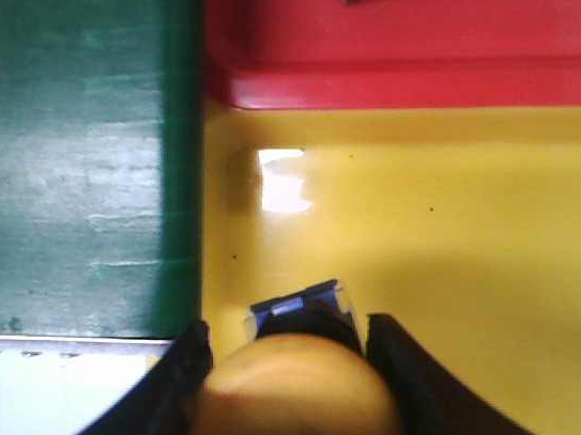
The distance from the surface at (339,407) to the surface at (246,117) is fourteen centimetres.
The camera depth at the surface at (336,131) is twenty-two centimetres.
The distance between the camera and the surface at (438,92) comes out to twenty centimetres.
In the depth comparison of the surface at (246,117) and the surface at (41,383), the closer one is the surface at (246,117).
